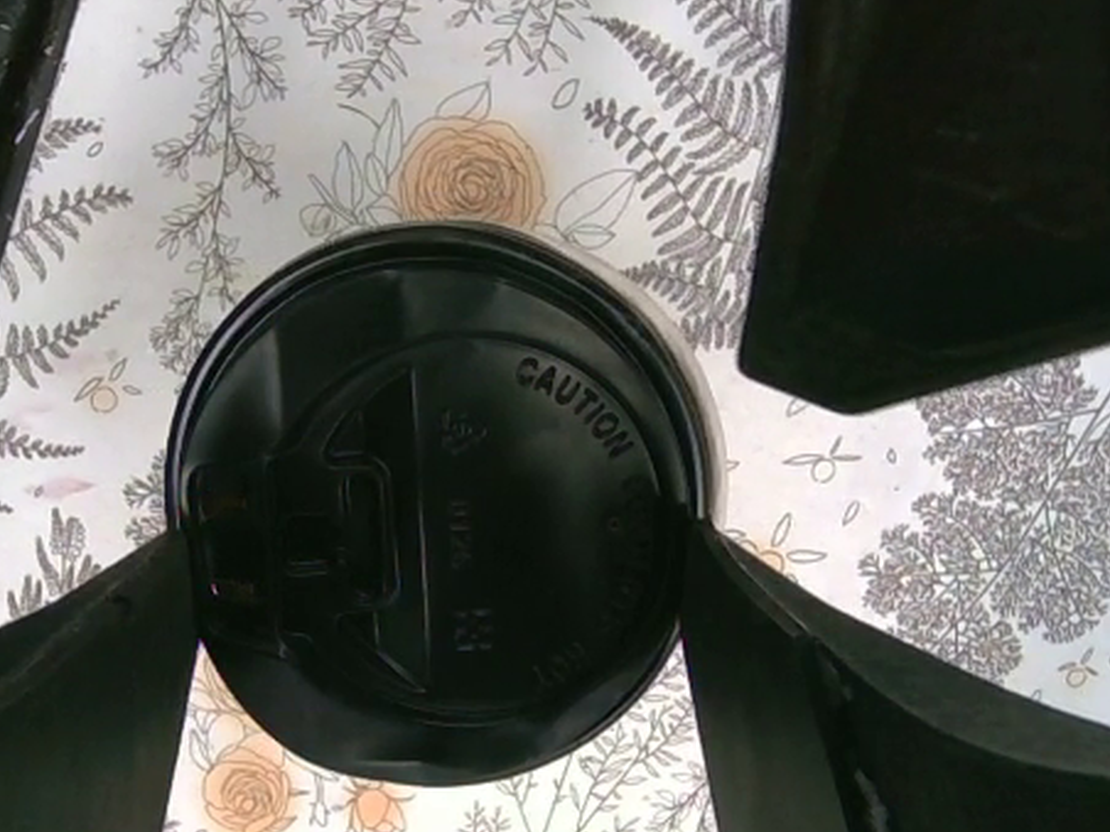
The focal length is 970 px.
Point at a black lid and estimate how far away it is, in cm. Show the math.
Pixel: (443, 452)
Edge pixels: (365, 776), (496, 232)
Apparent size = sqrt((496 - 365)**2 + (776 - 232)**2) = 560 px
Physical size ~ 8.5 cm
Distance = focal length * physical size / apparent size = 970 * 8.5 / 560 = 14.7 cm
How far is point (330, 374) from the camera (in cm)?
13.9
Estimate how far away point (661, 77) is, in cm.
25.4
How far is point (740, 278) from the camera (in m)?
0.263
